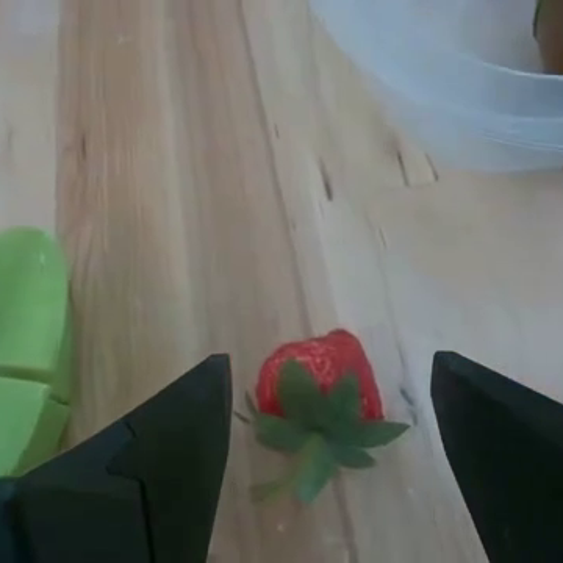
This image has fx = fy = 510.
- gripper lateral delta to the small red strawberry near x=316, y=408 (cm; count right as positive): -0.3
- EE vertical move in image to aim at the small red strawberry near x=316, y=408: down
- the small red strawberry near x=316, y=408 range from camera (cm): 11.8
